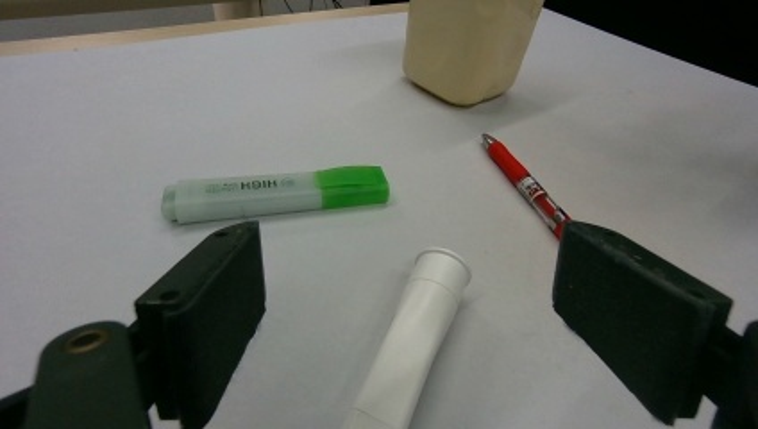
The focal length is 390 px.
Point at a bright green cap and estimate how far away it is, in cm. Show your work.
Location: (354, 185)
Opposite edges: (321, 189), (387, 182)
Span in the image = √((387 − 321)² + (189 − 182)²) = 66 px
Physical span ≈ 3.8 cm
Depth = focal length × physical span ÷ span in the image = 390 × 3.8 ÷ 66 = 22.5 cm
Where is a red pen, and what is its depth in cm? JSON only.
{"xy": [530, 188], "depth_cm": 24.2}
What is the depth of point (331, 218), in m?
0.218
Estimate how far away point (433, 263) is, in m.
0.171
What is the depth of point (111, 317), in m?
0.162
